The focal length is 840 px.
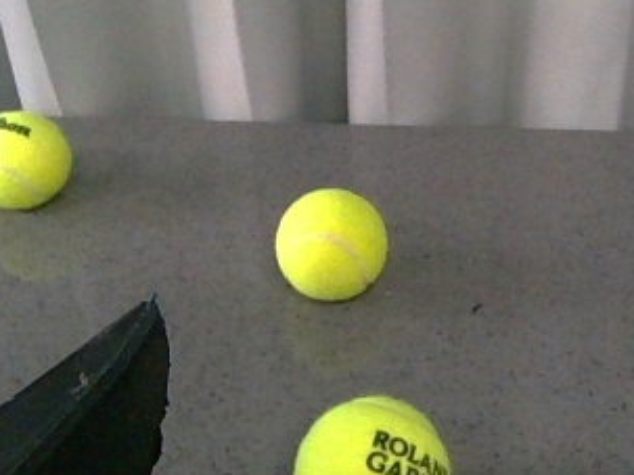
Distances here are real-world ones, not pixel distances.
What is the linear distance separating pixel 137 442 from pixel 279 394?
379mm

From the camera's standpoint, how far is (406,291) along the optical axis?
20.86 inches

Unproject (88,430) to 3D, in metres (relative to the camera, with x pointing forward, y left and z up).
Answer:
(0.087, 0.022, -0.018)

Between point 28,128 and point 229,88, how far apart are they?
176 mm

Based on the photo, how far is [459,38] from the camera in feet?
2.24

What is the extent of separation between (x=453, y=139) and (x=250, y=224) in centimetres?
19.4

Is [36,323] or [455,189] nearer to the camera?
[36,323]

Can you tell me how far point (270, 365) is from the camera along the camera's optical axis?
489 mm

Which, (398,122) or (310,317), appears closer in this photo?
(310,317)

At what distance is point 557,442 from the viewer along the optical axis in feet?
1.41

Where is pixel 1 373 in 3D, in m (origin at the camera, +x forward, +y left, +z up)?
(0.500, 0.173, -0.073)

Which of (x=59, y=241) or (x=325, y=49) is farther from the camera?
(x=325, y=49)

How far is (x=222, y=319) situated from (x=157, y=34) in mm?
320

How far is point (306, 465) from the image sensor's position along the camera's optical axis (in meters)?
0.37

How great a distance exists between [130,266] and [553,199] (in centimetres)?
29.9

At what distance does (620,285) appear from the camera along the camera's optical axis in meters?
0.52

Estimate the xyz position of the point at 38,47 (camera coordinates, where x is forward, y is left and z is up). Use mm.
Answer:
(696, 223, 155)

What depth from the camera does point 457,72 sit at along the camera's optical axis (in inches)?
27.63

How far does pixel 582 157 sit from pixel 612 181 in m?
0.04

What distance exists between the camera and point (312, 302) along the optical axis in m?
0.53

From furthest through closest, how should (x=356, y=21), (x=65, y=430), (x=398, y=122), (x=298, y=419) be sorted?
(x=398, y=122) → (x=356, y=21) → (x=298, y=419) → (x=65, y=430)

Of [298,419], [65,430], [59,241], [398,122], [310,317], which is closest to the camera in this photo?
[65,430]

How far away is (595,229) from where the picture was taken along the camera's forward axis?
57.1 cm
